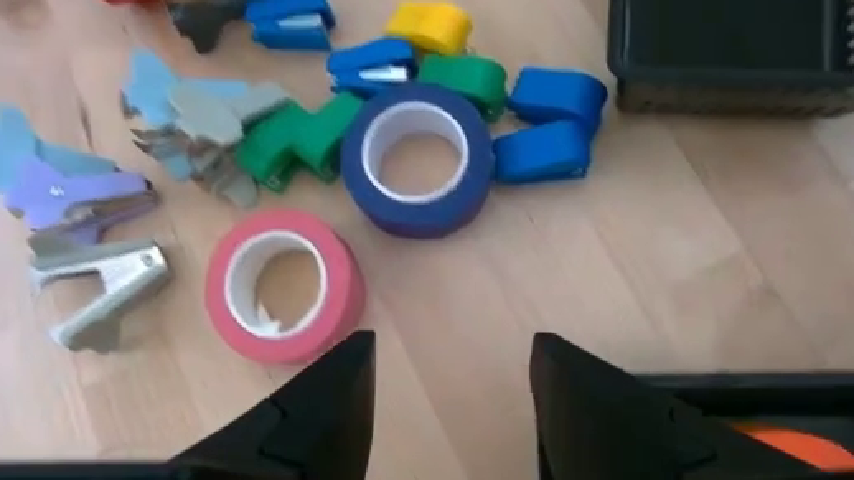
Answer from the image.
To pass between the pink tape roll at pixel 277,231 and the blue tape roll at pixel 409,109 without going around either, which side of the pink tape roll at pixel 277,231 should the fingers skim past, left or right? right
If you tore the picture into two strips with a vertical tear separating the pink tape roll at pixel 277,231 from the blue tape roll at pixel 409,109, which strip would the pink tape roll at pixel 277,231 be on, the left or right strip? left
